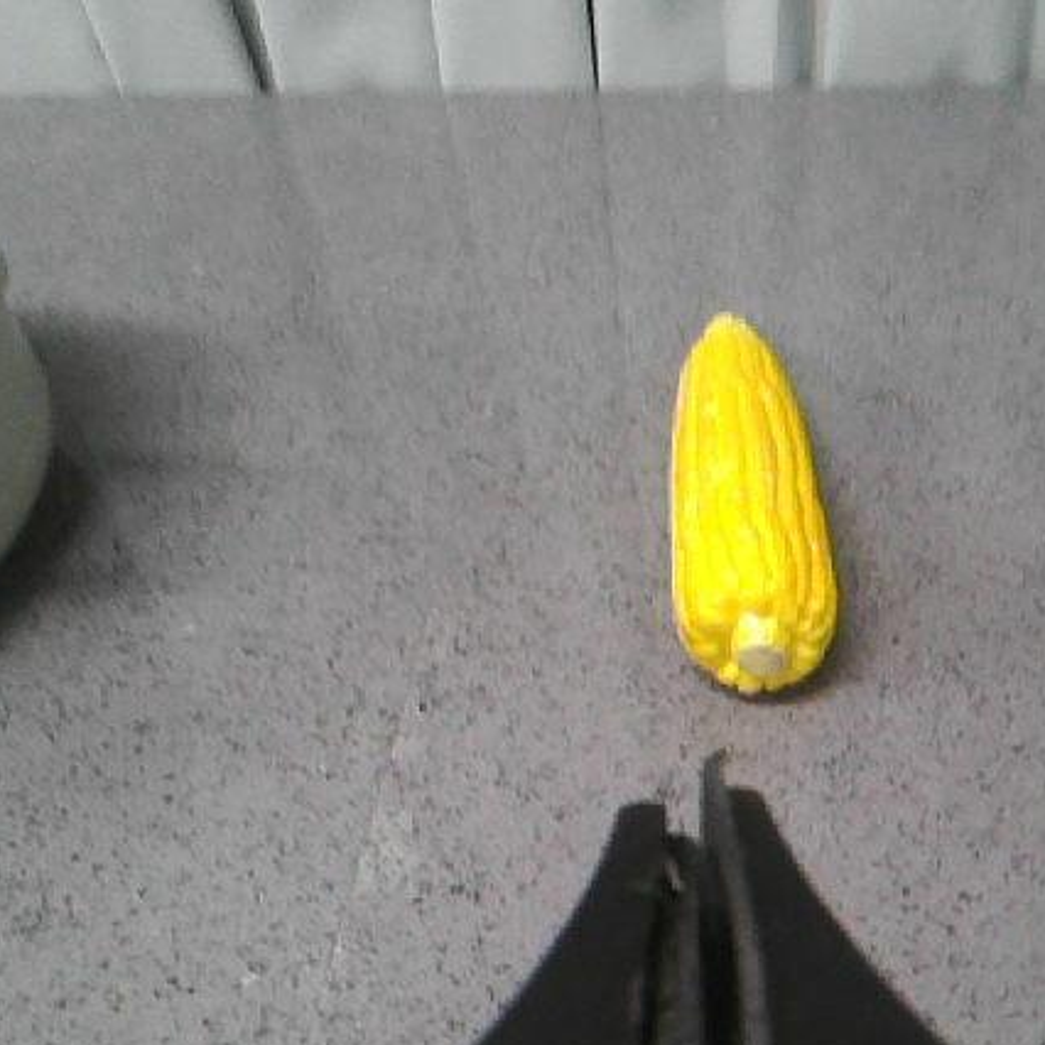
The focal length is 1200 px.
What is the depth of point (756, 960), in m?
0.08
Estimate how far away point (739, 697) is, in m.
0.38
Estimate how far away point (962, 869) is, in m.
0.33
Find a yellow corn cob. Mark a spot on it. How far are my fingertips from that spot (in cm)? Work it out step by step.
Where the fingertips would meet: at (702, 891), depth ≈ 11.7 cm
Yellow corn cob: at (754, 550), depth ≈ 35.8 cm
Ahead = object depth - fingertip depth = 35.8 - 11.7 = 24.1 cm
Right of the fingertips ≈ 2.2 cm
Down from the fingertips ≈ -3.5 cm
Total distance = √(ahead² + right² + down²) = √(24.1² + 2.2² + (-3.5)²) = 24.5 cm
